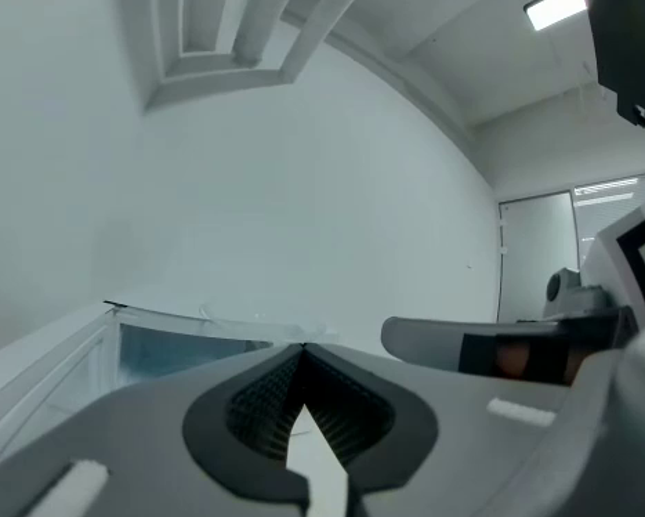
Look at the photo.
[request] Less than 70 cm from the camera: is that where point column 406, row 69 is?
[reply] no
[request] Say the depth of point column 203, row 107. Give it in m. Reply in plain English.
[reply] The estimated depth of point column 203, row 107 from the camera is 0.634 m.
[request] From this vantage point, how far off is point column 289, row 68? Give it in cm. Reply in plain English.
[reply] The camera sees point column 289, row 68 at a depth of 74.6 cm.
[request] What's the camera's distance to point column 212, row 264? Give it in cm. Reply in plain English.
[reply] Point column 212, row 264 appears at a camera distance of 66.6 cm.
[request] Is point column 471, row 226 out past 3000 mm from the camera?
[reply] no
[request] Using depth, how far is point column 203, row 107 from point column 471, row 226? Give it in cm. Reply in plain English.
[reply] The distance separating point column 203, row 107 and point column 471, row 226 is roughly 212.7 cm.
